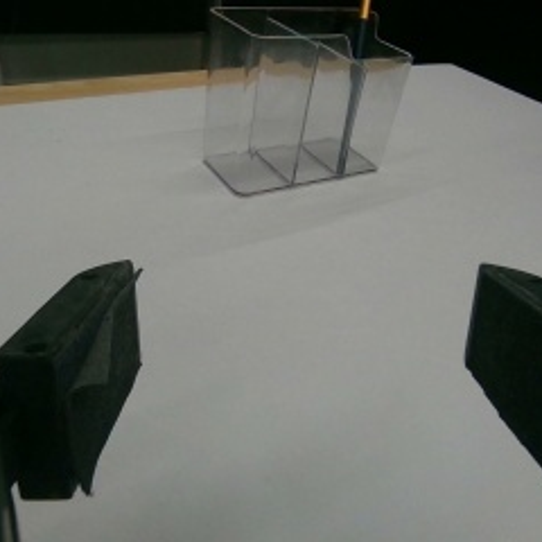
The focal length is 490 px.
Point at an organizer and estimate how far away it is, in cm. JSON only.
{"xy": [306, 73], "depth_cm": 29.4}
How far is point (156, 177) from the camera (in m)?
0.34
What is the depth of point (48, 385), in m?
0.06
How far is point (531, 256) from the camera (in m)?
0.32
